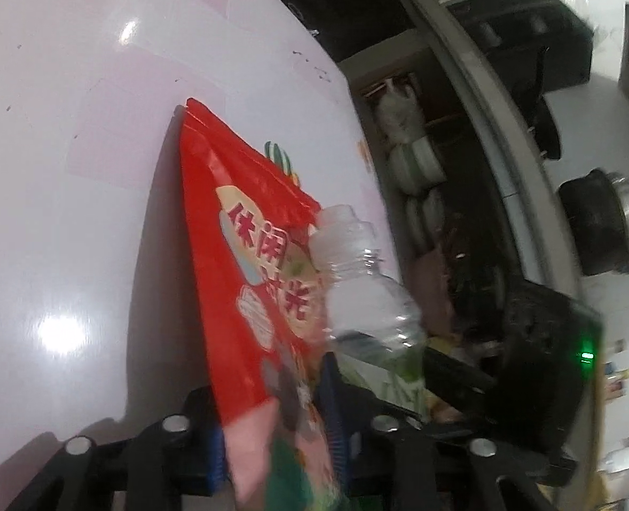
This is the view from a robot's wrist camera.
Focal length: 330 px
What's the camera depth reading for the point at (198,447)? About 2.6 inches.
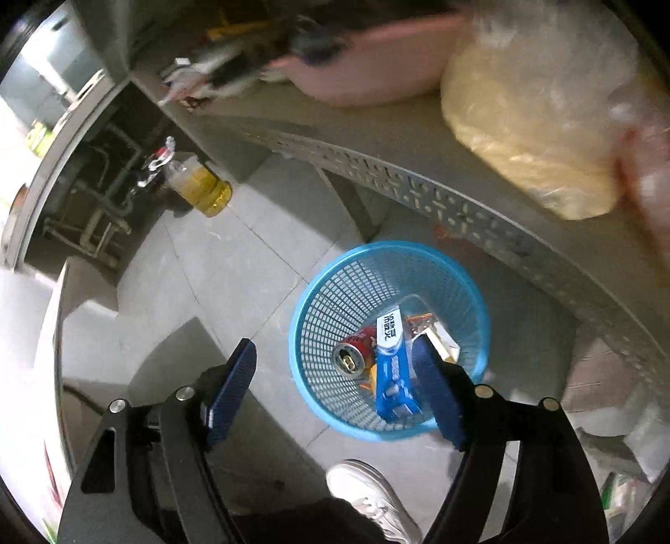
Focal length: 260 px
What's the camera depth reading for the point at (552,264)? About 5.0 inches.
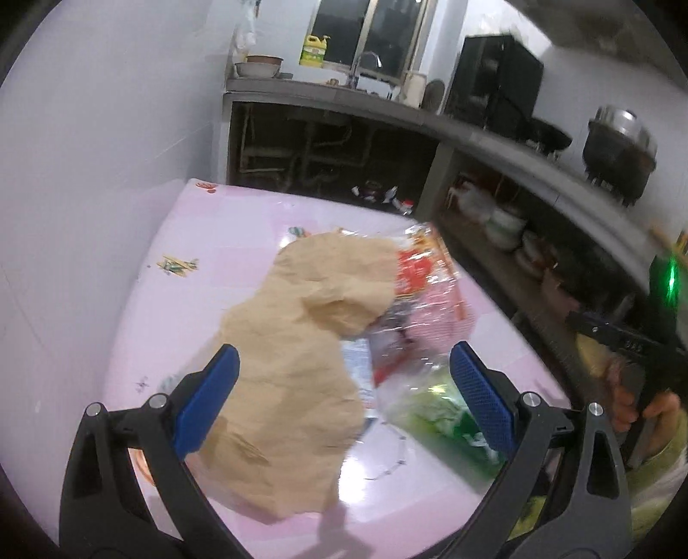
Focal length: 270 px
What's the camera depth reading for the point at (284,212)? About 21.4 inches.
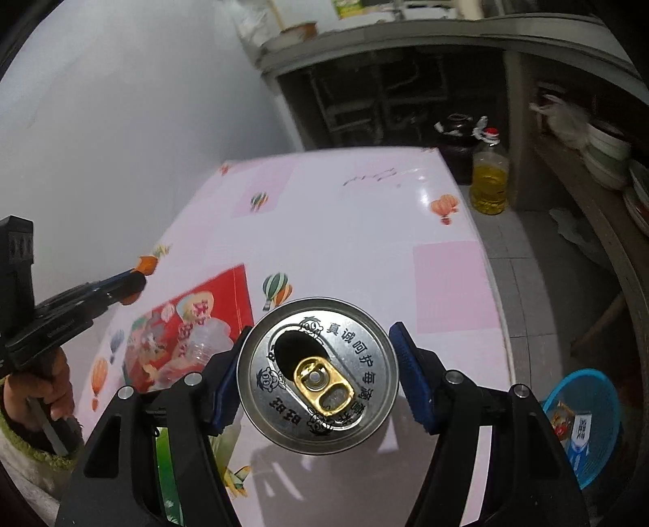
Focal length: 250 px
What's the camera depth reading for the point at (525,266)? About 25.0 inches.
